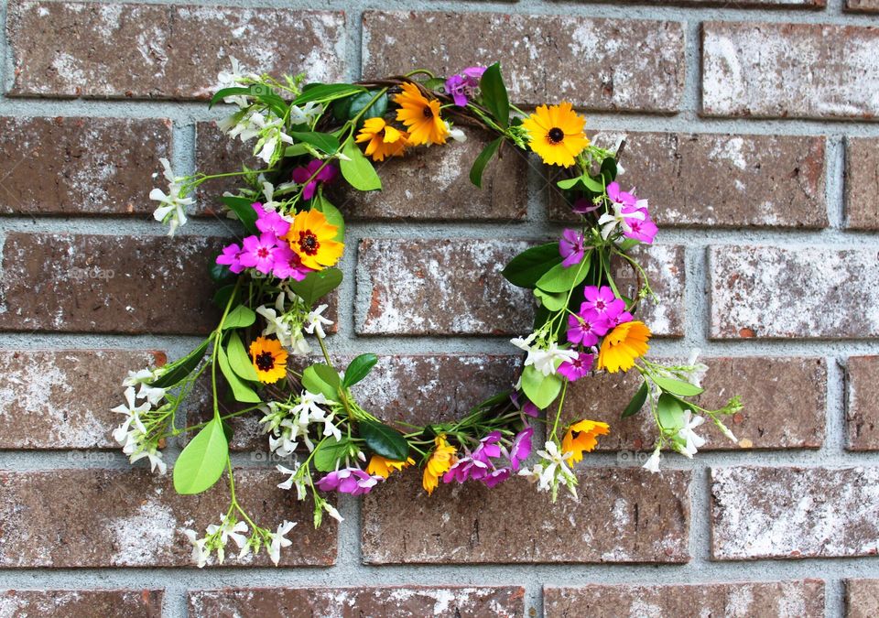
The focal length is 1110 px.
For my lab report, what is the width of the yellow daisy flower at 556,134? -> Approximately 1.5 inches.
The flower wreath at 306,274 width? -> Approximately 12.2 inches.
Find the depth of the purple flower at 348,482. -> Approximately 25.7 inches.
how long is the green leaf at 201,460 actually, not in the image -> Approximately 1.8 inches.
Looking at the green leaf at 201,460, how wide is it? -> Approximately 1.0 inches.
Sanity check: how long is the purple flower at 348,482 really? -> Approximately 1.5 inches.
